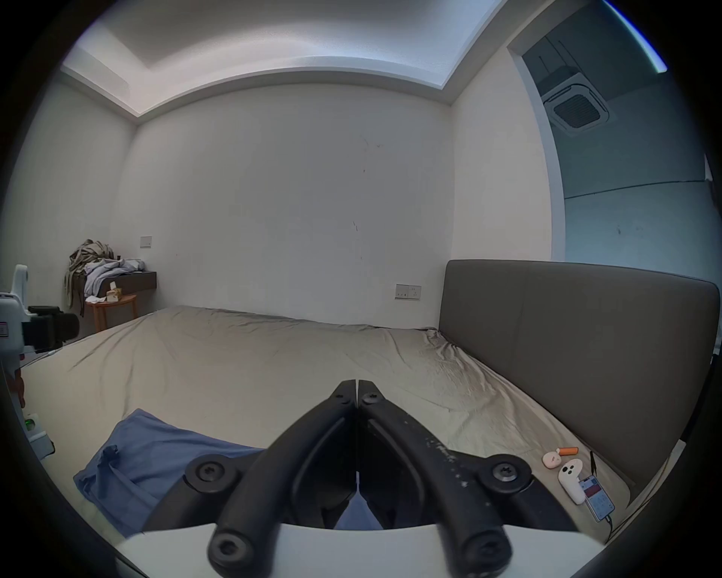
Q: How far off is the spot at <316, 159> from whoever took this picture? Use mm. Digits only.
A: 1258
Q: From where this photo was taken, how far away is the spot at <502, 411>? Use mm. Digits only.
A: 531
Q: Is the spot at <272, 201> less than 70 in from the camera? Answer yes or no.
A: Yes
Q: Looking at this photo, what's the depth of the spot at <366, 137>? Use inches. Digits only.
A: 49.8
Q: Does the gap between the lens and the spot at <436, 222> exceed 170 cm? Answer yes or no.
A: No
